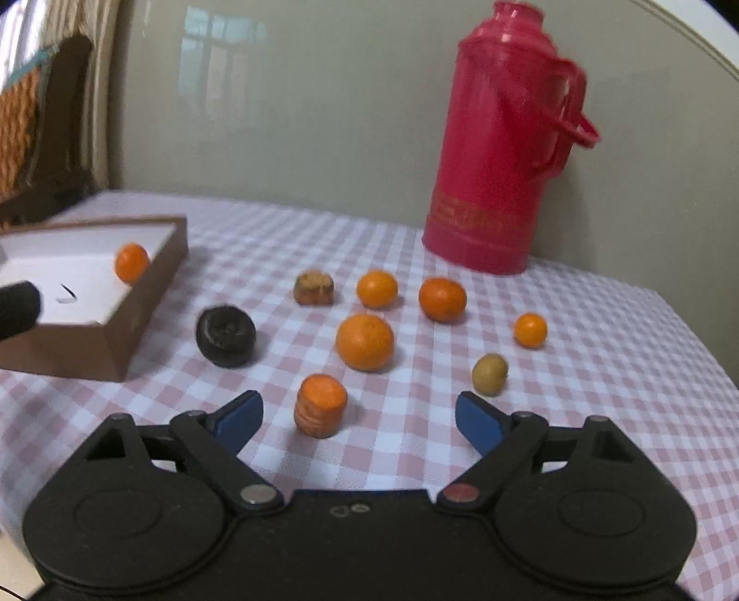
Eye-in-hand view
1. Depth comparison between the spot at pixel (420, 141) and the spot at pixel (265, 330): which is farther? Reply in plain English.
The spot at pixel (420, 141) is the farther one.
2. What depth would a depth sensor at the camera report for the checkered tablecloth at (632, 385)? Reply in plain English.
24.1cm or so.
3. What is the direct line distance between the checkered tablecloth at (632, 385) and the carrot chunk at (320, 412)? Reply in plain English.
roughly 28.4cm
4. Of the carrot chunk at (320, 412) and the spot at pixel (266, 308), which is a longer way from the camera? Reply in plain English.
Probably the spot at pixel (266, 308).
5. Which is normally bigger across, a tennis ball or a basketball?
A basketball
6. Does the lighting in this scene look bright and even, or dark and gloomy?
Bright and even
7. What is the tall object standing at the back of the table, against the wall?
A red thermos flask
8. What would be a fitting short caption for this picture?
Robot gripper facing scattered produce
